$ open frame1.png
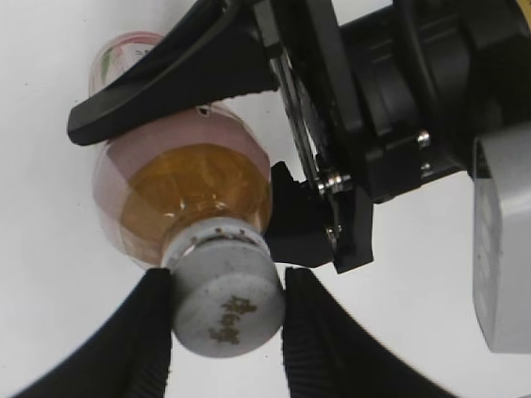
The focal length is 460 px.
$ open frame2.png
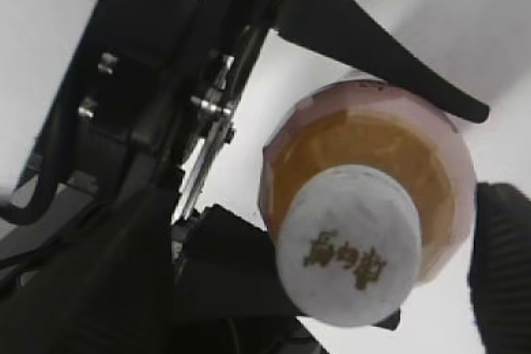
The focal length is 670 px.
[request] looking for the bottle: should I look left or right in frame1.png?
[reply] left
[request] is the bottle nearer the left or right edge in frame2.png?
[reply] right
